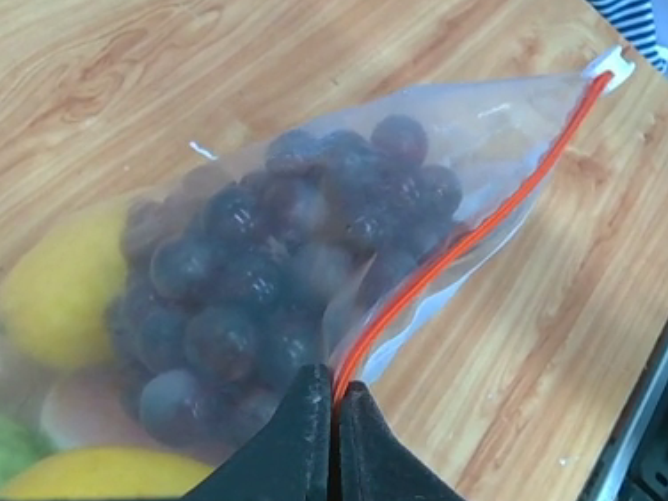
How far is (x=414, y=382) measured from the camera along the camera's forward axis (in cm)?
39.1

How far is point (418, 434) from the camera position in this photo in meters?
0.379

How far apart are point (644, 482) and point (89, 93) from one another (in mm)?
401

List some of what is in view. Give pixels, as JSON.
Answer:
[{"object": "red zip strip", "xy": [469, 235]}]

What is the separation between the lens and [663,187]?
0.547 meters

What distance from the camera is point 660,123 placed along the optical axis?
57.9 cm

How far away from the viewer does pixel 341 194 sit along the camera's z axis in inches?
7.40

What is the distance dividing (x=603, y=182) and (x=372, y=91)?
191 mm

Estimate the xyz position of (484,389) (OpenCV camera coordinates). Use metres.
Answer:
(0.089, 0.083, 0.406)

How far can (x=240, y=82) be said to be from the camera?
43.4cm

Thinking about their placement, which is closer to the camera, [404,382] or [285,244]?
[285,244]

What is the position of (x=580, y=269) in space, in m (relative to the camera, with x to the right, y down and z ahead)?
(0.169, 0.013, 0.476)

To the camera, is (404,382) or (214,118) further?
(214,118)

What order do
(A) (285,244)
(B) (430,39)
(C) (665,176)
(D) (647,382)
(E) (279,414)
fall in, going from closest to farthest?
1. (E) (279,414)
2. (A) (285,244)
3. (D) (647,382)
4. (B) (430,39)
5. (C) (665,176)

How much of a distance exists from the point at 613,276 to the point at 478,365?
142mm

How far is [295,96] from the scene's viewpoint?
44.6cm

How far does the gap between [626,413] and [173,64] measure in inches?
14.10

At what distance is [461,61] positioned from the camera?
517mm
